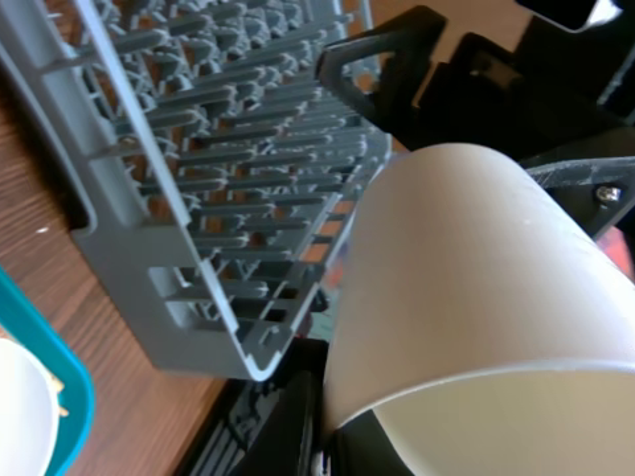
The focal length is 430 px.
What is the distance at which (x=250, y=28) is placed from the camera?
0.48m

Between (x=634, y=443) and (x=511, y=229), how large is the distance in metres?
0.06

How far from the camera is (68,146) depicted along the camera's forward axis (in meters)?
0.26

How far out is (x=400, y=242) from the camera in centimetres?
9.4

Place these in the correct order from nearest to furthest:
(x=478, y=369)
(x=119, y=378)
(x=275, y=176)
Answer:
(x=478, y=369), (x=119, y=378), (x=275, y=176)

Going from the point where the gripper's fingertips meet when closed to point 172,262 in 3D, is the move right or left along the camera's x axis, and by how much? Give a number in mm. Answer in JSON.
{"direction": "left", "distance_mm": 100}

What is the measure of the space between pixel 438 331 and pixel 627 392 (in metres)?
0.06

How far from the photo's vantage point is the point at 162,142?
1.159 feet

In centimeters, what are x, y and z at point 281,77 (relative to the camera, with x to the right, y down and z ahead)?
(-4.6, -20.4, 54.7)

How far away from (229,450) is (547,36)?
452mm

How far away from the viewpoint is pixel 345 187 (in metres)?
0.60

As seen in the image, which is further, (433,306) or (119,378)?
(119,378)

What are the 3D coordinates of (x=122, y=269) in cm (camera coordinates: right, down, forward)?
(-14.4, 2.3, 31.7)

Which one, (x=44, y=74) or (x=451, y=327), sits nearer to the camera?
(x=451, y=327)

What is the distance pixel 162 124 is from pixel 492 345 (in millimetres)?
298

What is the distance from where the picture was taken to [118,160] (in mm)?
272

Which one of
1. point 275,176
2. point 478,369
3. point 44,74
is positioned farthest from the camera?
point 275,176

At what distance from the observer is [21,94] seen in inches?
9.82

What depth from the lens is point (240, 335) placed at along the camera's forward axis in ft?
1.33

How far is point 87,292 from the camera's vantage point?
327mm

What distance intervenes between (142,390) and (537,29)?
385mm

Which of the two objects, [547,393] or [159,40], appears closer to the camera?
[547,393]

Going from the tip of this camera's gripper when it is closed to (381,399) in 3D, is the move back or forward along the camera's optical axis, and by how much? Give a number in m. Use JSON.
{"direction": "back", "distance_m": 0.029}

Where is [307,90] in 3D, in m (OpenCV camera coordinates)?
(-0.012, -0.181, 0.528)

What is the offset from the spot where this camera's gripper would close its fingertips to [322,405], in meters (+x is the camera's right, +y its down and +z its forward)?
(0.001, -0.004, -0.017)

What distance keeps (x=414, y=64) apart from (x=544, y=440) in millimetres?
183

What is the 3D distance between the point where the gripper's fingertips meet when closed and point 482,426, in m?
0.05
